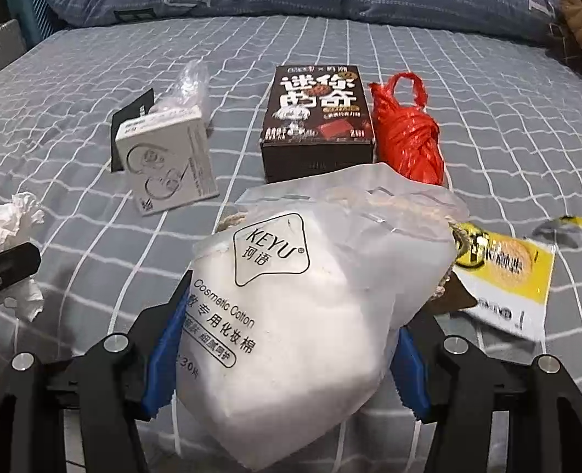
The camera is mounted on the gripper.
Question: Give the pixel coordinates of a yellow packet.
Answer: x=507, y=276

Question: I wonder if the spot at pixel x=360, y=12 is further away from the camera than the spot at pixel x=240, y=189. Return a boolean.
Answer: true

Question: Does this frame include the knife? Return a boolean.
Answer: false

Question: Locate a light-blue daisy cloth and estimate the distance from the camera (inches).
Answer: not in view

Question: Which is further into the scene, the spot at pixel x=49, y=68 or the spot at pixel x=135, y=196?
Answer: the spot at pixel x=49, y=68

